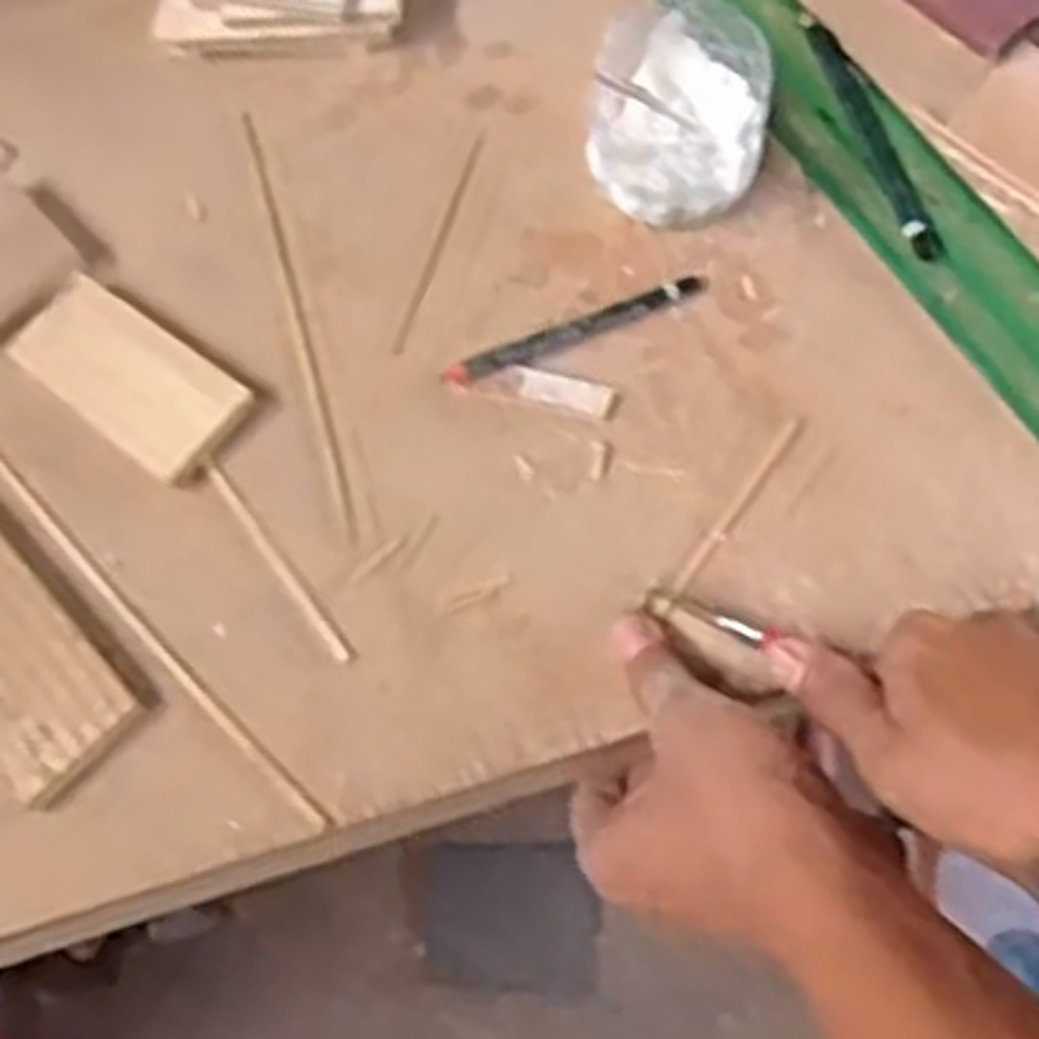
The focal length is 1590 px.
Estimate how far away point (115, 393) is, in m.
0.60
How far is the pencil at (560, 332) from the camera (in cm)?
60.4
